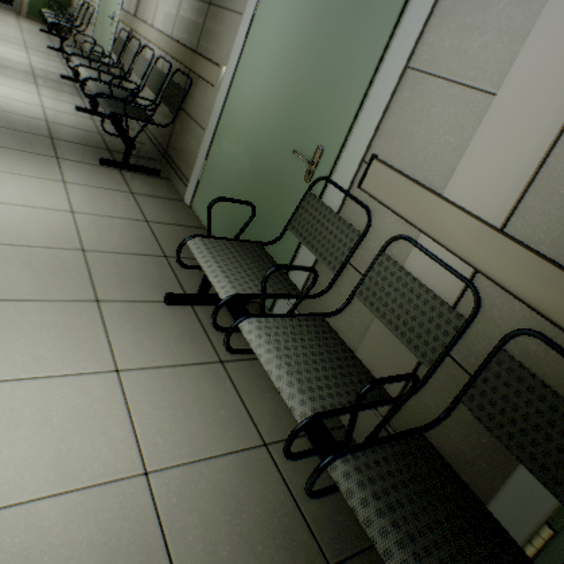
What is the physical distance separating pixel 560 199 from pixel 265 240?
1.75m

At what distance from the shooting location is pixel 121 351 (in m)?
2.04

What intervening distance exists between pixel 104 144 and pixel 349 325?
343 cm

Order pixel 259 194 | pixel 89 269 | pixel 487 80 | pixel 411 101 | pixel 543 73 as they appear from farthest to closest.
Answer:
pixel 259 194
pixel 89 269
pixel 411 101
pixel 487 80
pixel 543 73

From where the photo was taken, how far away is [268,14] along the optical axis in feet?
9.50

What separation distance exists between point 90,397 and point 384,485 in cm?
115

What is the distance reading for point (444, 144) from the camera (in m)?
1.77

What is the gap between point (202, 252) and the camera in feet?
7.02

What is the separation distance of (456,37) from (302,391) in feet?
5.25

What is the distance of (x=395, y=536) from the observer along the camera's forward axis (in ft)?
3.88

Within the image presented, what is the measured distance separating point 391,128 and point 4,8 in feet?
38.2

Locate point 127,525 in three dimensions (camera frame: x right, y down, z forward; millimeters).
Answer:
(-471, 739, 1443)

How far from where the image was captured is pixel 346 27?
2244mm

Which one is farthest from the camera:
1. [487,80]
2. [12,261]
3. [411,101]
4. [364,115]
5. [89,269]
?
[89,269]

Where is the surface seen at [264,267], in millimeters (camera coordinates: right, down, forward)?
(-85, -87, 2234)

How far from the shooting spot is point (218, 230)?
10.9 feet

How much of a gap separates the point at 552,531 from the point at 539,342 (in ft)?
1.92

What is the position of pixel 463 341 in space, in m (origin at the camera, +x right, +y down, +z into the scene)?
(0.72, 0.23, 1.70)

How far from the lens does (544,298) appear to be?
4.63 ft

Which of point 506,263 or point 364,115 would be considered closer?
point 506,263

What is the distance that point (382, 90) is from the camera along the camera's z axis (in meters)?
2.02

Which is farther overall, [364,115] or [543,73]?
[364,115]

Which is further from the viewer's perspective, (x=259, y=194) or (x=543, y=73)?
(x=259, y=194)
